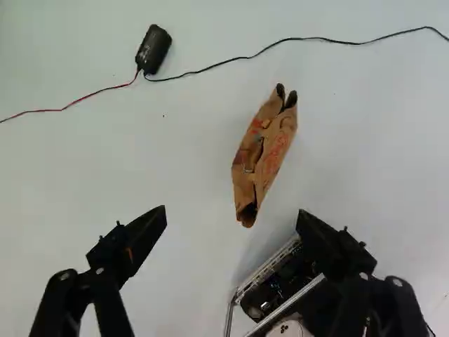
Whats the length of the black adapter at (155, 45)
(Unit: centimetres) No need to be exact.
That's around 18 cm.
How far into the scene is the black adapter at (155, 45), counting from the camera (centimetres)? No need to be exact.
Its depth is about 69 cm.
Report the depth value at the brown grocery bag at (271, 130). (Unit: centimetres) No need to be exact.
The brown grocery bag at (271, 130) sits about 44 cm away.
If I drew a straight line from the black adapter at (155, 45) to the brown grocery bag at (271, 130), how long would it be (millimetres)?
About 642 mm apart.
